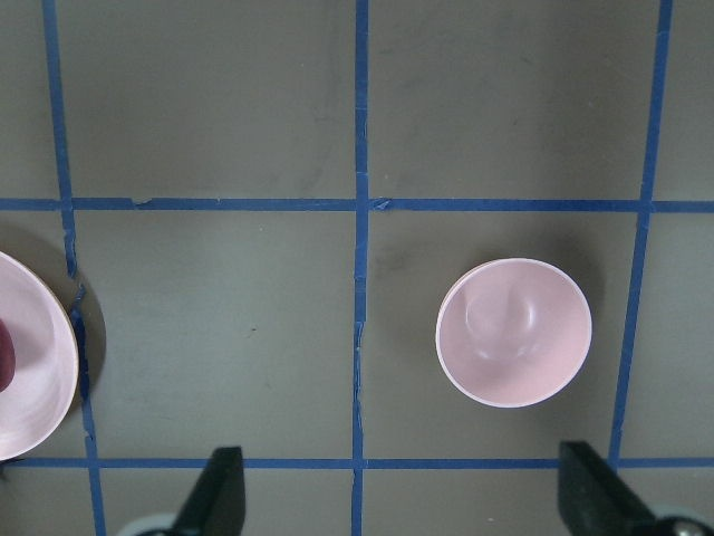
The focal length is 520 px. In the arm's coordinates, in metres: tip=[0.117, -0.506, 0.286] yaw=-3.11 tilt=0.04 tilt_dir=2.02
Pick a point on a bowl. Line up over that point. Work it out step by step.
Bowl: at (36, 401)
Where the gripper would land: (370, 290)
Offset right in the picture ≈ -0.298 m
Offset up in the picture ≈ -0.091 m
Picture right, in the arm's axes = (cos(yaw), sin(yaw)) = (cos(-3.11), sin(-3.11)) = (-1.000, -0.032)
Picture up, in the arm's axes = (-sin(yaw), cos(yaw)) = (0.032, -1.000)
Move = offset right × picture right + offset up × picture up = -0.298 × (-1.000, -0.032) + (-0.091) × (0.032, -1.000) = (0.295, 0.101) m
New position = tip + move = (0.117, -0.506) + (0.295, 0.101) = (0.412, -0.405) m
Length of the move = √(0.295² + 0.101²) = 0.312 m
Already lined up (within 0.02 m)? 0.312 ≥ 0.02, so no
